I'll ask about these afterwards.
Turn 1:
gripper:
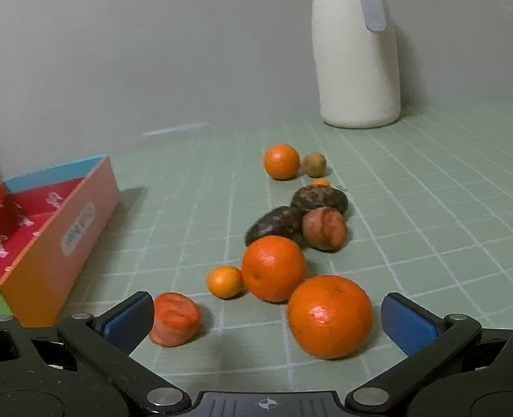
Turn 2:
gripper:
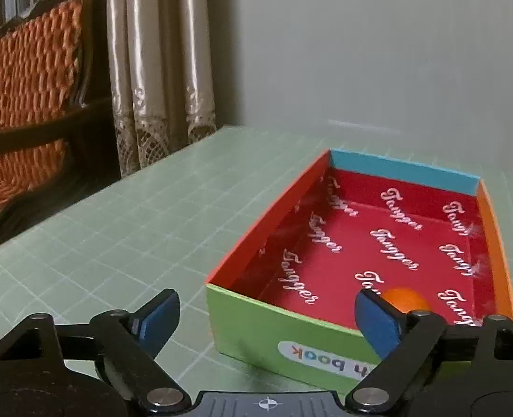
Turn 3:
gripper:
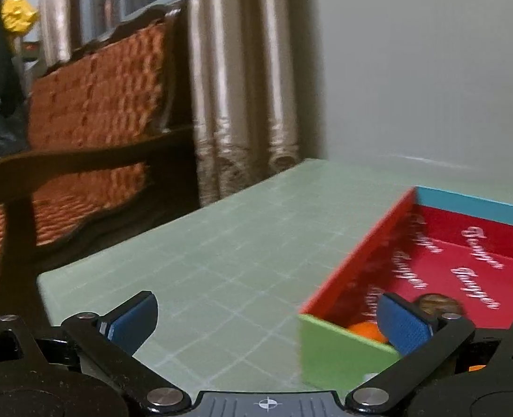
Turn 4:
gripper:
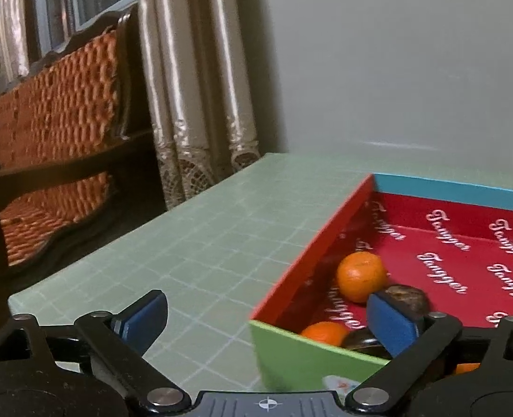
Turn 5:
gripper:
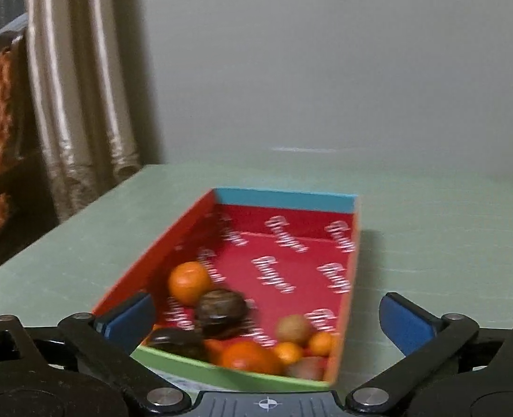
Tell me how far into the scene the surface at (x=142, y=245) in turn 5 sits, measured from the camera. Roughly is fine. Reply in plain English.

In camera coordinates, the surface at (x=142, y=245) in turn 5 has a depth of 43 cm.

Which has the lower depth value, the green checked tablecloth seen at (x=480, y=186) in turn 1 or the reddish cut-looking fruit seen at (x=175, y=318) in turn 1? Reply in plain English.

Depth-wise, of the green checked tablecloth seen at (x=480, y=186) in turn 1 and the reddish cut-looking fruit seen at (x=175, y=318) in turn 1, the nearer is the reddish cut-looking fruit.

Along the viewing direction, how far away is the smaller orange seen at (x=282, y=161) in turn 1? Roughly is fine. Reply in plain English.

Along the camera's viewing axis, the smaller orange seen at (x=282, y=161) in turn 1 is 37 cm out.

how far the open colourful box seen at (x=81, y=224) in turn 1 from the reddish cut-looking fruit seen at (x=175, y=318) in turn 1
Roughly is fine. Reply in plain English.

distance from the open colourful box seen at (x=81, y=224) in turn 1 to the reddish cut-looking fruit seen at (x=175, y=318) in turn 1 is roughly 16 cm

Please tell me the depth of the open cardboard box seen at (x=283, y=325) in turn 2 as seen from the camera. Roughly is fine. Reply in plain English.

The open cardboard box seen at (x=283, y=325) in turn 2 is at a depth of 17 cm.

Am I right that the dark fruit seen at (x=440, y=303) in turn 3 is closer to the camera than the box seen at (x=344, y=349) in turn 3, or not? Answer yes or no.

No

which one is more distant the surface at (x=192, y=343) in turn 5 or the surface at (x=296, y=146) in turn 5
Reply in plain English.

Seen from the camera, of the surface at (x=192, y=343) in turn 5 and the surface at (x=296, y=146) in turn 5 the further one is the surface at (x=296, y=146) in turn 5.

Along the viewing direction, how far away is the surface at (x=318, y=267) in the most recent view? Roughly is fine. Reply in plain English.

The z-distance from the camera to the surface at (x=318, y=267) in the most recent view is 35 cm.

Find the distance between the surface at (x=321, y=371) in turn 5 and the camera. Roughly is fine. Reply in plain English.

In camera coordinates, the surface at (x=321, y=371) in turn 5 has a depth of 20 cm.

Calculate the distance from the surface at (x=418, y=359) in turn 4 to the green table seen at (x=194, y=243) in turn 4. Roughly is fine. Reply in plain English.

The surface at (x=418, y=359) in turn 4 and the green table seen at (x=194, y=243) in turn 4 sit about 34 cm from each other.

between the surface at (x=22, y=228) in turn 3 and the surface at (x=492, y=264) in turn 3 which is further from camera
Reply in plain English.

Between the surface at (x=22, y=228) in turn 3 and the surface at (x=492, y=264) in turn 3, the one lying at greater depth is the surface at (x=22, y=228) in turn 3.

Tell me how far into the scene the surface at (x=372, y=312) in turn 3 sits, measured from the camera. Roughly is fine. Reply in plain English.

Looking through the camera, the surface at (x=372, y=312) in turn 3 is about 26 cm away.

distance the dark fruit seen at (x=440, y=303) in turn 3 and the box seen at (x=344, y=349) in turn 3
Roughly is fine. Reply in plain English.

The real-world distance between the dark fruit seen at (x=440, y=303) in turn 3 and the box seen at (x=344, y=349) in turn 3 is approximately 10 cm.

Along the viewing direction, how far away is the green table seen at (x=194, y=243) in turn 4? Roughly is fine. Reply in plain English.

The green table seen at (x=194, y=243) in turn 4 sits 39 cm from the camera.

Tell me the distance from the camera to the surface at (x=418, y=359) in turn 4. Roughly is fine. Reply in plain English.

The picture puts the surface at (x=418, y=359) in turn 4 at a depth of 7 cm.

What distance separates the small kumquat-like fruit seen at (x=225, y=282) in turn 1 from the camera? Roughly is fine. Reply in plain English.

In camera coordinates, the small kumquat-like fruit seen at (x=225, y=282) in turn 1 has a depth of 22 cm.

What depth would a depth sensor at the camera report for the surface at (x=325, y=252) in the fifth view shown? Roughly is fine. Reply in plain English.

The camera is separated from the surface at (x=325, y=252) in the fifth view shown by 38 cm.

